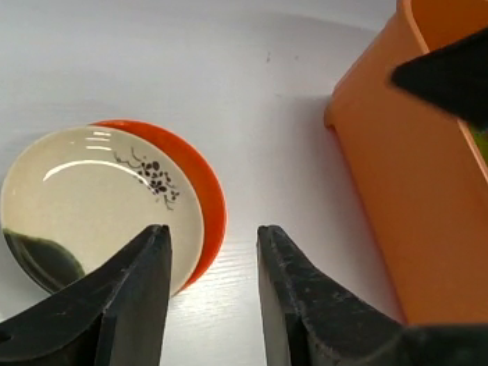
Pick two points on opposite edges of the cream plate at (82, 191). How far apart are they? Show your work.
Real span: about 14.4 cm
Edges: (0, 206), (200, 212)
Span in pixels = sqrt((200 - 0)^2 + (212 - 206)^2) = 200 px
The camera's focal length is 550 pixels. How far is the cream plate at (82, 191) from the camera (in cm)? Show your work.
Depth = focal length * real span / span in pixels = 550 * 14.4 / 200 = 39.6 cm
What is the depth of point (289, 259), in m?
0.11
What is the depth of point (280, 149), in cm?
55.1
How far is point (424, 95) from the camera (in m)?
0.31
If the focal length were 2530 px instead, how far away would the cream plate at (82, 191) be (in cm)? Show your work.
Depth = focal length * real span / span in pixels = 2530 * 14.4 / 200 = 182.2 cm
